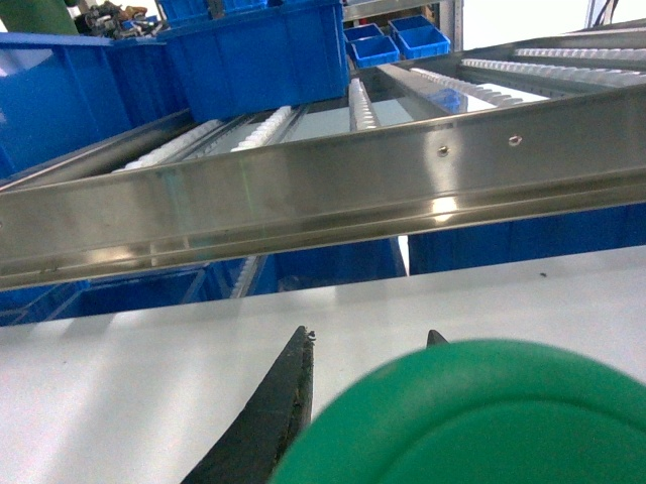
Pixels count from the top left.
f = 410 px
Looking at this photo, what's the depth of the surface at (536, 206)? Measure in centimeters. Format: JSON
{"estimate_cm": 35.5}
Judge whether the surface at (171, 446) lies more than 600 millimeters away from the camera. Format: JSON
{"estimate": false}
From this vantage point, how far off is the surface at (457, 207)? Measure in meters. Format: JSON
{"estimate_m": 0.357}
